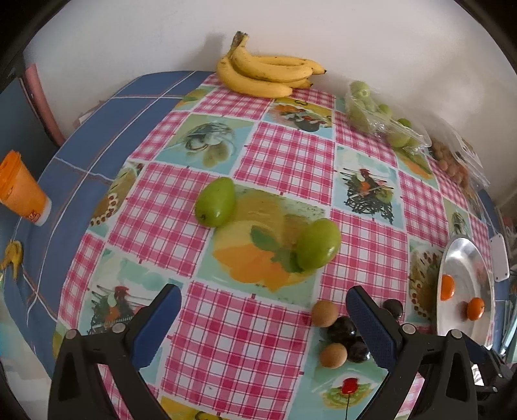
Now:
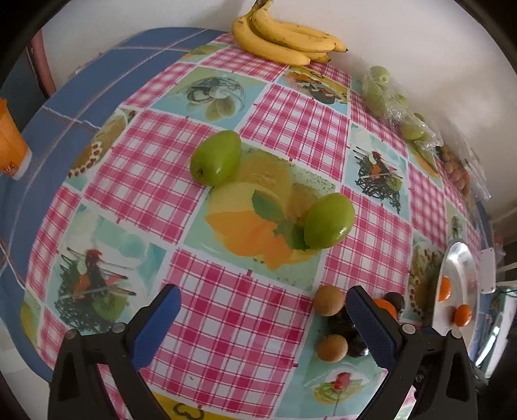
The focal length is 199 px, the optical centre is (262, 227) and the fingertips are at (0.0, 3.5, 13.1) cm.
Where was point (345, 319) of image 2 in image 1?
[342, 328]
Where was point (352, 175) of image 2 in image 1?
[341, 197]
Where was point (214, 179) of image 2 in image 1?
[216, 222]
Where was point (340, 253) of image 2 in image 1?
[334, 271]
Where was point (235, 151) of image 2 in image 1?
[231, 195]
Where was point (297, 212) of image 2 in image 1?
[291, 240]
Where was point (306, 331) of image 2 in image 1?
[308, 342]
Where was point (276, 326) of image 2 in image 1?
[280, 340]
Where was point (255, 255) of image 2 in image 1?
[257, 281]
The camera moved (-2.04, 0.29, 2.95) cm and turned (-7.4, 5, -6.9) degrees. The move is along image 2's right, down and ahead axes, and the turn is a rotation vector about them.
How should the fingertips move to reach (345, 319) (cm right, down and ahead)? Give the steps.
Same point in image 1: (342, 328)
Lens distortion: noticeable, but triangulation still works here
With the camera's turn undone = (342, 328) rotated by (7.4, -5, 6.9) degrees = (309, 302)
Disparity in x = 309 - 345 = -36 px
Pixels from centre = 309 - 262 = 47 px
Depth = (focal length * move right - pixels from centre * move ahead) / disparity = (199 * (-2.04) - 47 * 2.95) / (-36) = (-405.96 - 138.65) / (-36) = -544.61 / (-36) = 15.1 cm
Right of the camera ~ 7.4 cm
Down from the camera ~ 8.0 cm
From the fingertips = (right, down, depth) - fingertips = (7.4, 8.0, 15.1) - (0.0, 3.5, 13.1) = (7.4, 4.5, 2.0) cm
Would closing now pinch that exact spot? no
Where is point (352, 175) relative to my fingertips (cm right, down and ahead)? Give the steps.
Same point in image 1: (341, 197)
Lens distortion: too large to triangulate
Depth by eye ~ 21.3 cm
Right of the camera ~ 10.7 cm
Down from the camera ~ -6.2 cm
From the fingertips = (right, down, depth) - fingertips = (10.7, -6.2, 21.3) - (0.0, 3.5, 13.1) = (10.7, -9.7, 8.2) cm
Would closing now pinch that exact spot? no
